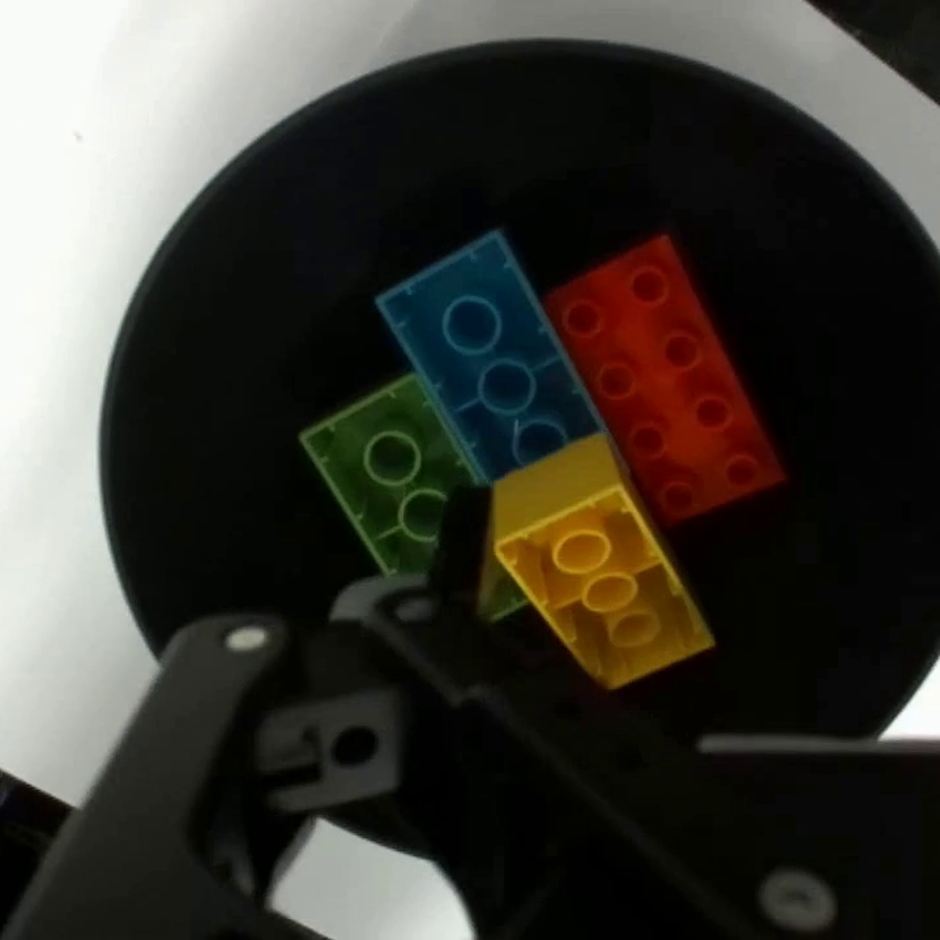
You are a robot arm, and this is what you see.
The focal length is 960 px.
(1) Give the depth of the green block at (380,448) relative to the camera.
Options: 10.6 cm | 22.1 cm
Solution: 22.1 cm
(2) Give the depth of the blue block at (461,311) relative to the camera.
Options: 20.1 cm | 3.9 cm | 11.6 cm | 6.7 cm
Solution: 20.1 cm
(3) Give the depth of the red block at (624,311) relative to the camera.
Options: 19.6 cm | 30.8 cm
Solution: 19.6 cm
(4) Give the depth of the yellow block at (582,556) relative to the camera.
Options: 40.3 cm | 17.7 cm | 26.7 cm | 60.7 cm
Solution: 17.7 cm
(5) From this photo, how wide is the red block at (624,311)?
Options: 2.8 cm | 1.3 cm
Solution: 2.8 cm
